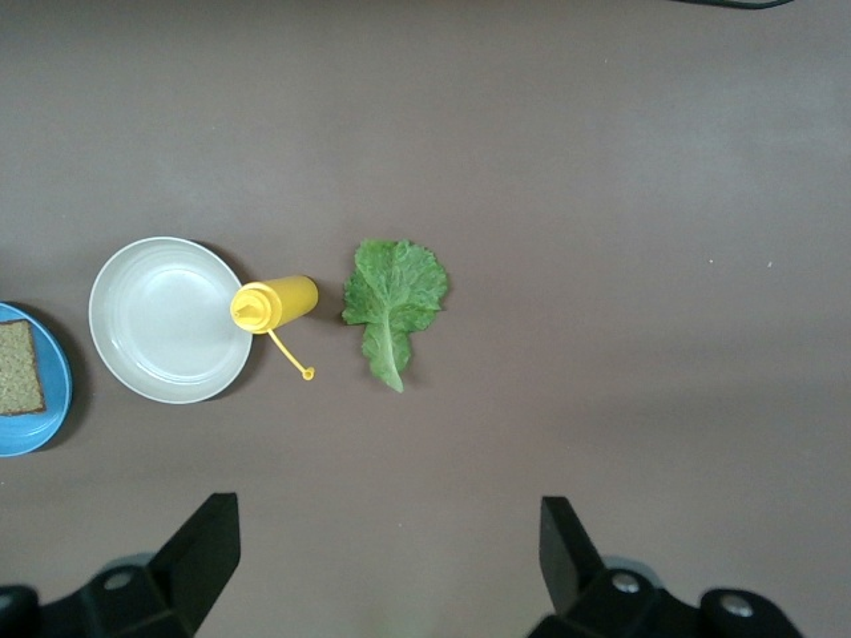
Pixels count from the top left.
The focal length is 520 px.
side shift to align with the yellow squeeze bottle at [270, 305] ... left: 128 millimeters
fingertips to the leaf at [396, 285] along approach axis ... 428 millimeters
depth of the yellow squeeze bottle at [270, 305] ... 462 millimeters
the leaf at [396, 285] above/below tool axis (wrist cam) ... up: 52 millimeters
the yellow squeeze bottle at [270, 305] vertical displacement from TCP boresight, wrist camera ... up: 39 millimeters
